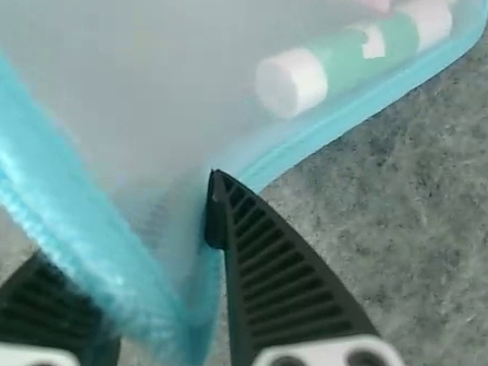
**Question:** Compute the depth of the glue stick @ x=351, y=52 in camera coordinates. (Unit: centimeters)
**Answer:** About 17.6 cm.

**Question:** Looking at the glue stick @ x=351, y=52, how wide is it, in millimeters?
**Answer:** About 20 mm, judging by the image.

